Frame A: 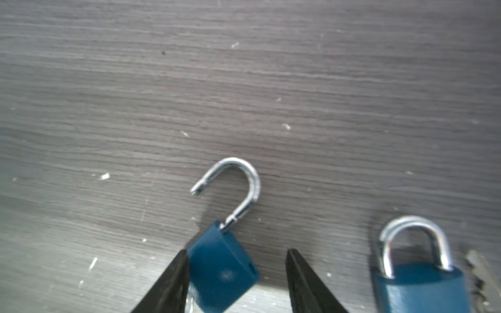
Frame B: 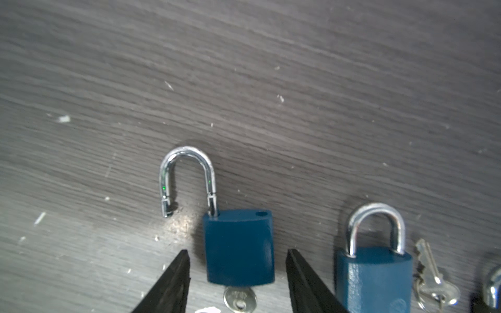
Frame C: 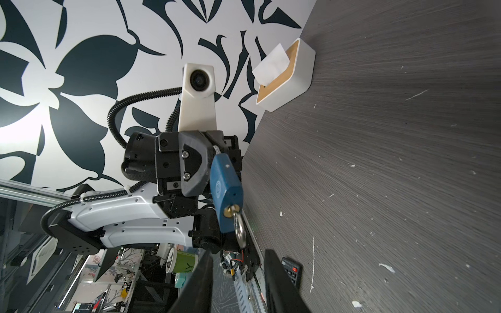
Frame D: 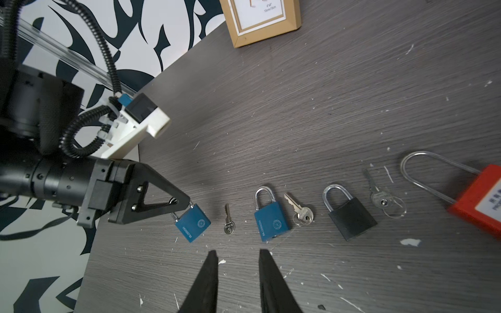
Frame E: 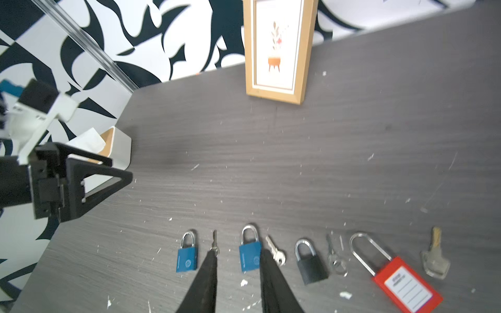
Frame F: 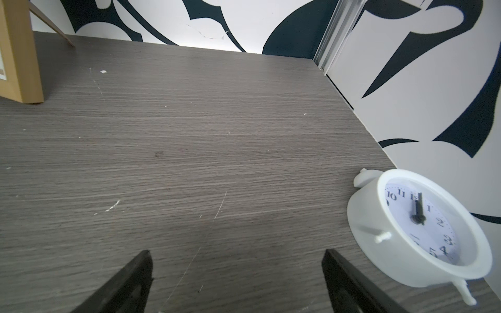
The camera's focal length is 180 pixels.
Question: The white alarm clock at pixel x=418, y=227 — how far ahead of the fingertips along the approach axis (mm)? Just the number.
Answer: 43

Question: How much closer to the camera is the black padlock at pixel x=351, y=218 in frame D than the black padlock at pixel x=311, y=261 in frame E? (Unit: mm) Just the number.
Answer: 71

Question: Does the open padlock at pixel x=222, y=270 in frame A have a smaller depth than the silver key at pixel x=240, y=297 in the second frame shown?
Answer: Yep.

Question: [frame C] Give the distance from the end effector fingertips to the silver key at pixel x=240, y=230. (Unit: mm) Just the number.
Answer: 17

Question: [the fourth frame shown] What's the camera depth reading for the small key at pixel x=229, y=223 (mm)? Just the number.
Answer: 262

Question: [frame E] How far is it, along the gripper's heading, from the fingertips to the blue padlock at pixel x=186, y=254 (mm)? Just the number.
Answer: 143

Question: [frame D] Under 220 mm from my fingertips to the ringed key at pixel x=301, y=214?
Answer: Yep.

